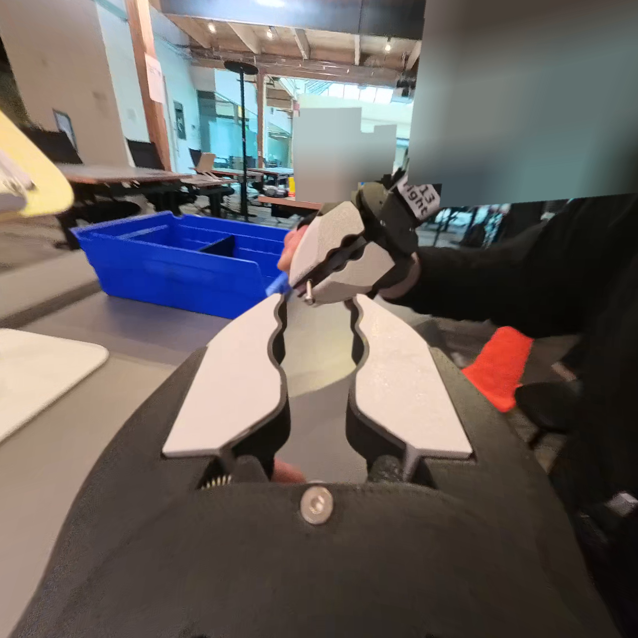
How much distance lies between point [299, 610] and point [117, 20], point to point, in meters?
7.698
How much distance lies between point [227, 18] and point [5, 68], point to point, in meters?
4.823
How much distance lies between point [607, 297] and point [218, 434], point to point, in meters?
0.374
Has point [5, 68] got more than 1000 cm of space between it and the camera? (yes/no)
no
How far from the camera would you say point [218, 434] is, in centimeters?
6.5
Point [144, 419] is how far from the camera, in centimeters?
6.8
